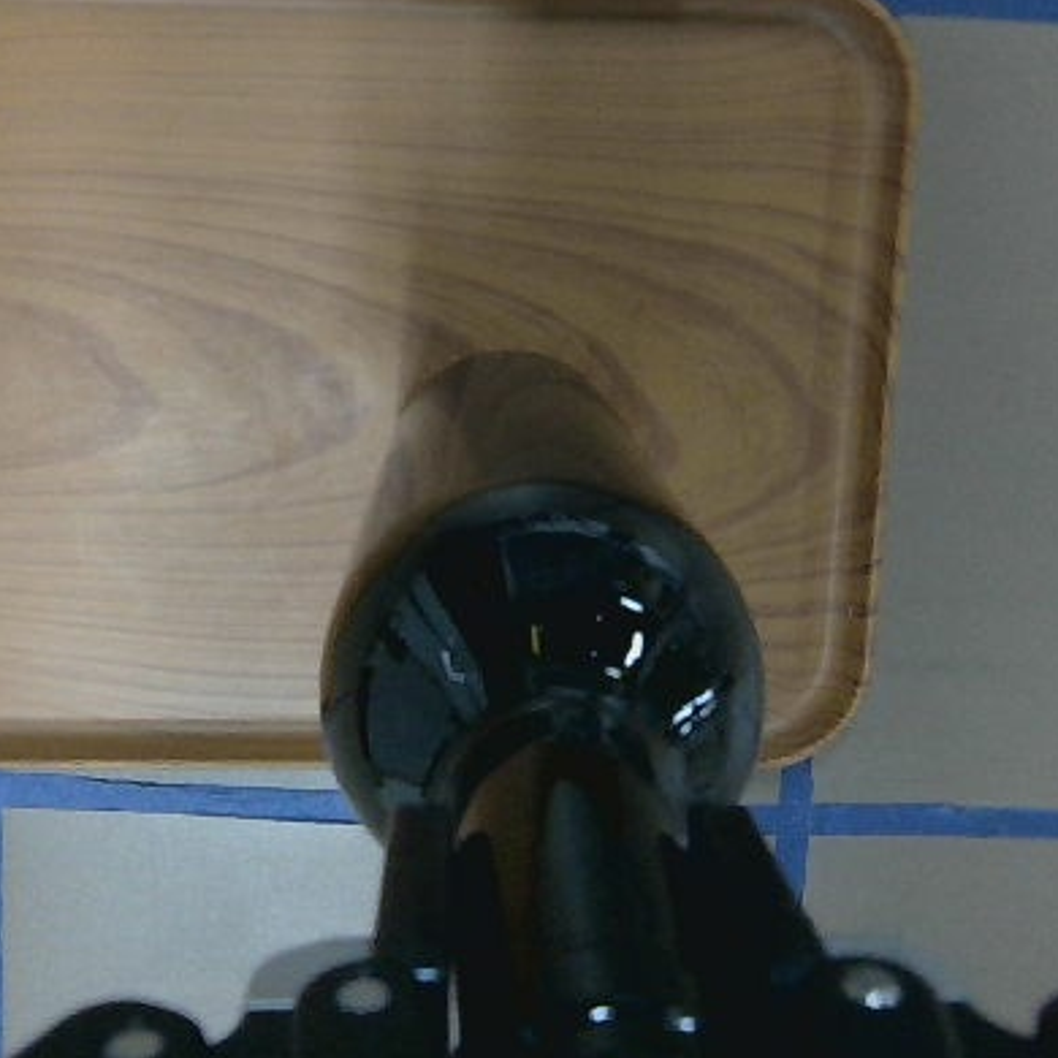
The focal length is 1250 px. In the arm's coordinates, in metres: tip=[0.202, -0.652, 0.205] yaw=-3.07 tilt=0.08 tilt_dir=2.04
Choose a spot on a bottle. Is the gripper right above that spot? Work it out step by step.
Bottle: at (549, 660)
Spot straight below the gripper: (496, 509)
Offset right in the image ~ 0.000 m
Offset up in the image ~ 0.021 m (measured in the arm's xy plane; from this camera angle, the point appears below the landing spot)
Image right, in the arm's axes = (cos(yaw), sin(yaw)) = (cos(-3.07), sin(-3.07)) = (-0.997, -0.072)
Image up, in the arm's axes = (-sin(yaw), cos(yaw)) = (0.072, -0.997)
Move = offset right * image right + offset up * image up = 0.000 * (-0.997, -0.072) + 0.021 * (0.072, -0.997) = (0.002, -0.021) m
Goal = tip + move = (0.202, -0.652) + (0.002, -0.021) = (0.204, -0.673) m
Length of the move = sqrt(0.002**2 + (-0.021)**2) = 0.021 m
Lined up (within 0.02 m)? 0.021 >= 0.02, so no
